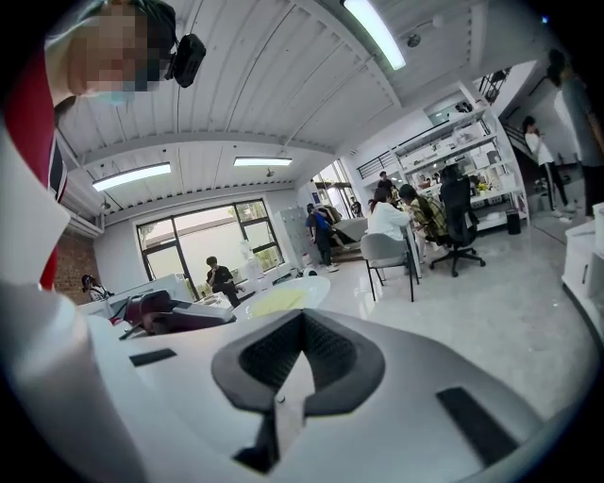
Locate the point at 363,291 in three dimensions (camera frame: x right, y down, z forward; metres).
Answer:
(0.730, 0.644, 1.575)

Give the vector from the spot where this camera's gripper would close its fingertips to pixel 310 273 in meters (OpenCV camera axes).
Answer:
(0.136, 0.506, 2.144)

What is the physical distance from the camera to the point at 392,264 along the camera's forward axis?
3.882ft

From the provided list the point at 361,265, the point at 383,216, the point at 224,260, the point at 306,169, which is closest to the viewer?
the point at 383,216

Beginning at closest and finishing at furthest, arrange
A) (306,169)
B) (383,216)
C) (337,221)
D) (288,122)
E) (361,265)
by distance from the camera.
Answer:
1. (383,216)
2. (288,122)
3. (361,265)
4. (306,169)
5. (337,221)

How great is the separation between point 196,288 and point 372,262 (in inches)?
135.22

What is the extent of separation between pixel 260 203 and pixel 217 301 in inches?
142.22

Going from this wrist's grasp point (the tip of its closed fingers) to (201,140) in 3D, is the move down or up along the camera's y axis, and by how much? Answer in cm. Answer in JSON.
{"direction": "up", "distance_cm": 129.5}

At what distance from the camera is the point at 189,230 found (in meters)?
2.791

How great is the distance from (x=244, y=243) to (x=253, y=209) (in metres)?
1.218

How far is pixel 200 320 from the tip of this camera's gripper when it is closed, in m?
0.110

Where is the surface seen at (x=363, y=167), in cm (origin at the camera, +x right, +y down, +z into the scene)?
(233.7, -273.0, 490.6)

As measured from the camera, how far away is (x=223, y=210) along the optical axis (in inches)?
131.35

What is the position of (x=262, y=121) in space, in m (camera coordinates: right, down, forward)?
(-0.579, -1.694, 1.676)

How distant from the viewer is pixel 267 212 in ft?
12.948

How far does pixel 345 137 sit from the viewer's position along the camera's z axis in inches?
106.49

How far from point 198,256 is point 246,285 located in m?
1.321

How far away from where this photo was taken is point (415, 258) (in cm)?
123.9

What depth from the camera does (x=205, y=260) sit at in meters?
2.884

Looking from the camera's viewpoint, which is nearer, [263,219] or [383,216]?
[383,216]

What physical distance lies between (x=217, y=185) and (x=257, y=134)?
1658 mm

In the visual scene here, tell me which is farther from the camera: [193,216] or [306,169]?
[306,169]

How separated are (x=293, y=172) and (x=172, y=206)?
10.086 ft

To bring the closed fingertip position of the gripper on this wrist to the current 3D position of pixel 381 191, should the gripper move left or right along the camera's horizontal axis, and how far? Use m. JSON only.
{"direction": "right", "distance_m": 0.850}

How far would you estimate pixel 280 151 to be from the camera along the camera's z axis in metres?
2.559

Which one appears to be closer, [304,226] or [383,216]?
[383,216]

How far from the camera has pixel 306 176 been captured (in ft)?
12.820
